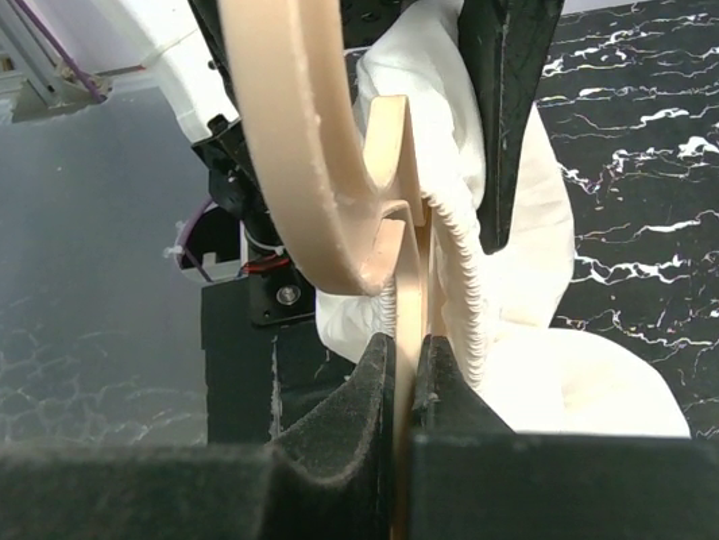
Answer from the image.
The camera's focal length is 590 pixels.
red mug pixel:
Not in the image.
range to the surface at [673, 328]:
43.7 cm.
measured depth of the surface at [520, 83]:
15.5 cm.
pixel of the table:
[681, 177]
